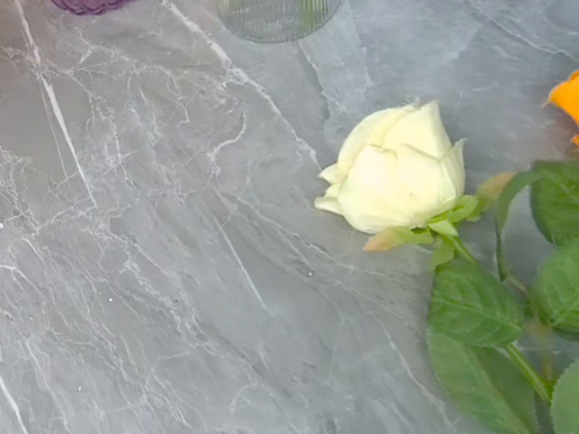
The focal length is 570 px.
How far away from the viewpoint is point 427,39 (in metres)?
0.43

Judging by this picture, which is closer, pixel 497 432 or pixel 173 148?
pixel 497 432

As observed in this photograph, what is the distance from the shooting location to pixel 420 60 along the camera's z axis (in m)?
0.42

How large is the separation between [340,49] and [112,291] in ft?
0.72

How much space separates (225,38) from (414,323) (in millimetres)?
226

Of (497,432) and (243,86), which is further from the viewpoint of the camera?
(243,86)

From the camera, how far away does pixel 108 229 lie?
0.36 metres

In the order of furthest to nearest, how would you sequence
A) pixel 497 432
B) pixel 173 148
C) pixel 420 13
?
pixel 420 13 → pixel 173 148 → pixel 497 432

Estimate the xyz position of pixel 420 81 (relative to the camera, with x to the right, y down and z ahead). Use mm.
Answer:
(74, -81, 410)

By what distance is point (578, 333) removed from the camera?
332 millimetres

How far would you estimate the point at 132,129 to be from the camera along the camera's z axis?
39.7 cm

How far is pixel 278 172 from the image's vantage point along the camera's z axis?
1.246 feet

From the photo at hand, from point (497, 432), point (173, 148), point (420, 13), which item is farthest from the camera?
point (420, 13)

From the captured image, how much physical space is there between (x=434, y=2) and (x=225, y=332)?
260mm

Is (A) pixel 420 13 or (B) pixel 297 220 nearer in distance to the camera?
(B) pixel 297 220

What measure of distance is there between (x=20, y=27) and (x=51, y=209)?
189 millimetres

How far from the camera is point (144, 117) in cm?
40.2

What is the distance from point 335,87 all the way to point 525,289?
15.8 cm

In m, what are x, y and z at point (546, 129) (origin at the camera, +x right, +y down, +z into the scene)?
(0.131, -0.048, 0.391)

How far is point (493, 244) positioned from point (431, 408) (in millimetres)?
89

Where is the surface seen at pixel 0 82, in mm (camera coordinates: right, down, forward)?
(-232, -104, 424)

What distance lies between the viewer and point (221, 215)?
0.36m

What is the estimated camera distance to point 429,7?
440mm
